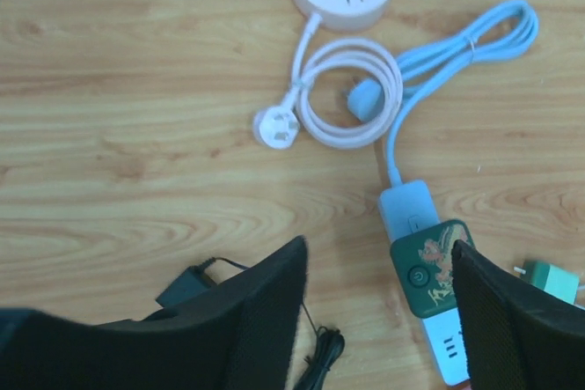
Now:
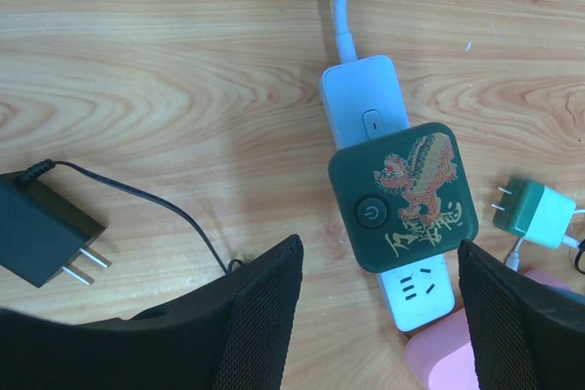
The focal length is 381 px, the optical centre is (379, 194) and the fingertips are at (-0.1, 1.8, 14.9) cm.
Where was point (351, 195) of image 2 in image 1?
[405, 265]
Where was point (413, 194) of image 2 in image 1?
[444, 263]
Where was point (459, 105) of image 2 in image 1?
[477, 209]
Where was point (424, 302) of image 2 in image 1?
[463, 359]
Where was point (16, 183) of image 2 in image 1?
[195, 271]
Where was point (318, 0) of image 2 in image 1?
[374, 149]
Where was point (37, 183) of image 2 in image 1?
[204, 273]
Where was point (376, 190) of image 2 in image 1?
[420, 262]
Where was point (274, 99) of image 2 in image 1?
[348, 212]
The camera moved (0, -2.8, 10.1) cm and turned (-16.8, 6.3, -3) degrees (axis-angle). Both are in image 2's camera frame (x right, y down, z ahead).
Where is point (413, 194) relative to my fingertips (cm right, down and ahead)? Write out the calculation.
Match in image 1: (444, 263)
Lens distortion: small
Without the rotation = (444, 263) rotated by (16.8, -6.3, 3) degrees = (400, 152)
Parallax in y = 152 − 194 = -42 px
Pixels from centre = 152 − 194 = -42 px
Depth = (focal length × move down − pixels from centre × move ahead) / parallax = (381 × (-2.8) − (-42) × 10.1) / (-42) = (-1066.8 − (-424.2)) / (-42) = -642.6 / (-42) = 15.3 cm
Right of the camera = (x − centre x) × depth / focal length = (413 − 379) × 15.3 / 381 = 1.4 cm
Down from the camera = (y − centre y) × depth / focal length = (194 − 194) × 15.3 / 381 = 0.0 cm
Offset = (right, down, depth) − fingertips = (1.4, 0.0, 15.3) − (-0.1, 1.8, 14.9) = (1.5, -1.8, 0.4) cm
Between the fingers? no
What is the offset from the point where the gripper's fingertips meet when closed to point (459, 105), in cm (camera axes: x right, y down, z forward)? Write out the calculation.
Match in image 1: (477, 209)
Lens distortion: small
Without the rotation = (477, 209) rotated by (16.8, -6.3, 3) degrees = (437, 100)
Parallax in x = 437 − 459 = -22 px
Pixels from centre = 437 − 379 = 58 px
Depth = (focal length × move right − pixels from centre × move ahead) / parallax = (381 × 0 − 58 × 10.1) / (-22) = (0 − 585.8) / (-22) = -585.8 / (-22) = 26.6 cm
Right of the camera = (x − centre x) × depth / focal length = (459 − 379) × 26.6 / 381 = 5.6 cm
Down from the camera = (y − centre y) × depth / focal length = (105 − 194) × 26.6 / 381 = -6.2 cm
Offset = (right, down, depth) − fingertips = (5.6, -6.2, 26.6) − (-0.1, 1.8, 14.9) = (5.7, -8.0, 11.7) cm
Between the fingers? no
